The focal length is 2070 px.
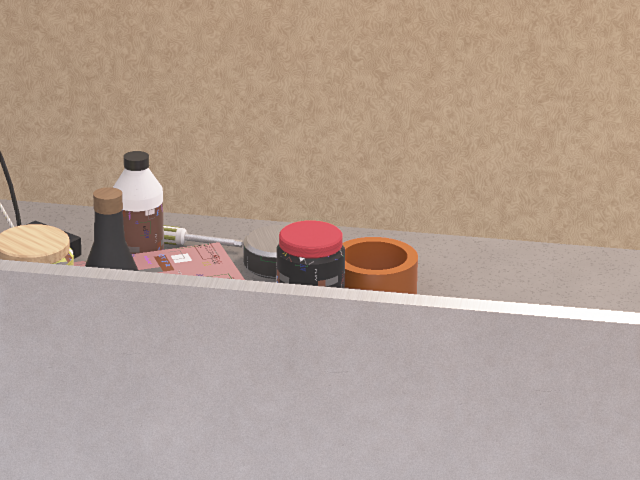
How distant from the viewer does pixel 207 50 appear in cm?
281.4

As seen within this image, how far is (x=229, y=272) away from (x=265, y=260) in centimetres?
6.2

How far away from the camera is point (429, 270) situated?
2486mm

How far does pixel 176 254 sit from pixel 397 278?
269 mm

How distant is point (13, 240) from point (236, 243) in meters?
0.34

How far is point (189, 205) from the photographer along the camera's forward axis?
9.580 ft

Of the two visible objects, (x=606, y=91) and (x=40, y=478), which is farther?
(x=606, y=91)

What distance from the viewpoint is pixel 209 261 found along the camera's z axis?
242.9cm

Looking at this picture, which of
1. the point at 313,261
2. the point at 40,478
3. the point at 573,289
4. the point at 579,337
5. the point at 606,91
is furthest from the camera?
the point at 606,91

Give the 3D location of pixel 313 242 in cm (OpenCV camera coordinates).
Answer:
(-0.7, 0.3, 230.1)

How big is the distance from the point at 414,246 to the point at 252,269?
8.44 inches

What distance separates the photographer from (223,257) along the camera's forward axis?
2.44 m

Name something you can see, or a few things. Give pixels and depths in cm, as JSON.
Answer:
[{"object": "bottle", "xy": [141, 204], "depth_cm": 242.4}]

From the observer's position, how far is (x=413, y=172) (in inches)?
111.91

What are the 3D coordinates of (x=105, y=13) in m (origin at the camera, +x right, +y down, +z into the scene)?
(-0.292, -0.309, 2.815)

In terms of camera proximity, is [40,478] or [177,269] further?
[177,269]

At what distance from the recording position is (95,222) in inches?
83.72

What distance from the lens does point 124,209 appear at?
2429 millimetres
